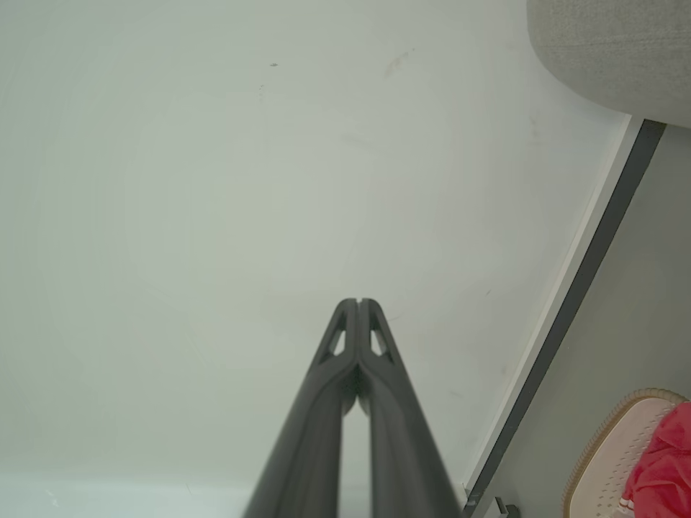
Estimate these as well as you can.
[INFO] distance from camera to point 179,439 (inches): 34
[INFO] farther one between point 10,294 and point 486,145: point 10,294
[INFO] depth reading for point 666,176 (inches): 20
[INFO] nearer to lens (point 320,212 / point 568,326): point 320,212
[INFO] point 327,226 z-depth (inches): 24
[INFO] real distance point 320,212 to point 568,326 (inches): 22
